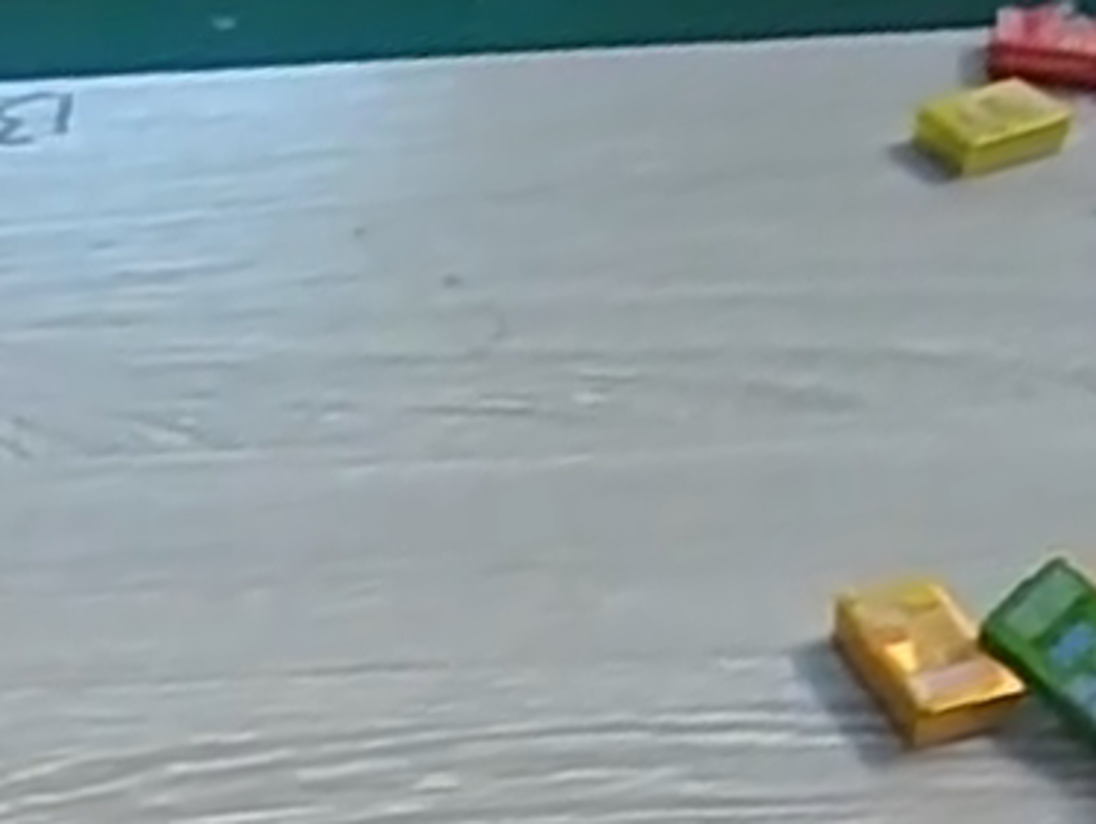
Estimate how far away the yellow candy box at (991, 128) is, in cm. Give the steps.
Opposite edges: (913, 146), (1069, 106)
Actual size ≈ 3.2 cm
Size in pixels = √((1069 − 913)² + (146 − 106)²) = 161 px
Focal length ≈ 2150 px
Distance = focal length × actual size ÷ size in pixels = 2150 × 3.2 ÷ 161 = 42.7 cm
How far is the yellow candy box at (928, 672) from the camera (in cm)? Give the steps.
Opposite edges: (860, 587), (977, 733)
Actual size ≈ 2.8 cm
Size in pixels = √((977 − 860)² + (733 − 587)²) = 187 px
Distance = focal length × actual size ÷ size in pixels = 2150 × 2.8 ÷ 187 = 32.2 cm
